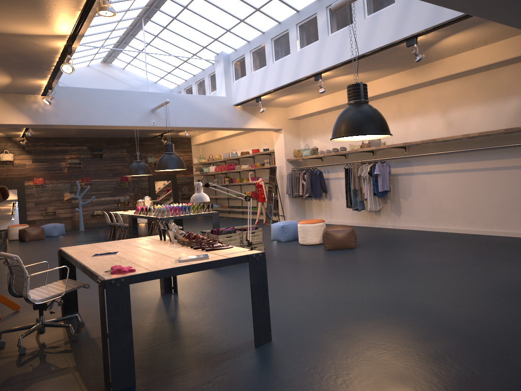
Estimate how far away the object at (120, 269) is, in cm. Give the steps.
Endpoints: (105, 271), (135, 270)
Real size ~ 22.1 cm
Size in the image = sqrt((135 - 105)**2 + (271 - 270)**2) = 30 px
Focal length ~ 440 px
Distance from the camera = focal length * real size / size in the image = 440 * 22.1 / 30 = 324.1 cm
